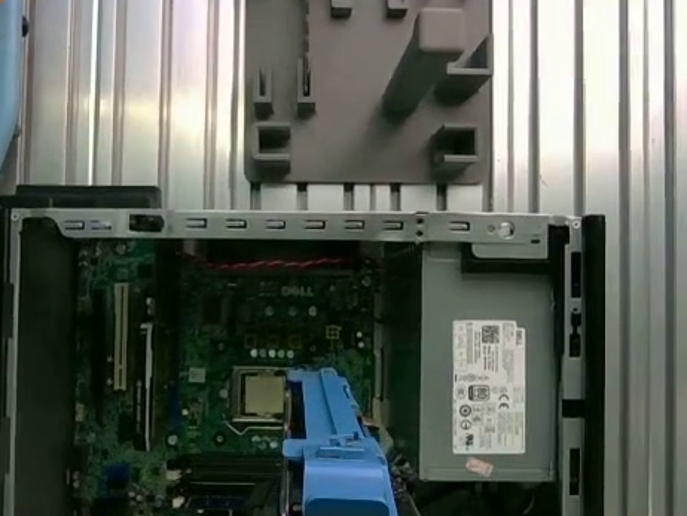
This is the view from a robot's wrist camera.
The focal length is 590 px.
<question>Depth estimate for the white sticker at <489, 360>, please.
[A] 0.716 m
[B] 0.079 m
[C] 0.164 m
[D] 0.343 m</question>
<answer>D</answer>
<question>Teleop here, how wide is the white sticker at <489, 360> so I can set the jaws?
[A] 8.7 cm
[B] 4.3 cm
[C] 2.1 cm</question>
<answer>B</answer>
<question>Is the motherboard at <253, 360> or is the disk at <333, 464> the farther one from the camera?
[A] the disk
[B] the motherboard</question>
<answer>B</answer>
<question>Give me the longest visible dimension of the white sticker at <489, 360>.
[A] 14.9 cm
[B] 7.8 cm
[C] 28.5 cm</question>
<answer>B</answer>
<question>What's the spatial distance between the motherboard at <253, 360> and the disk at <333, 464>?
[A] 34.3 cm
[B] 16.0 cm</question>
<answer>A</answer>
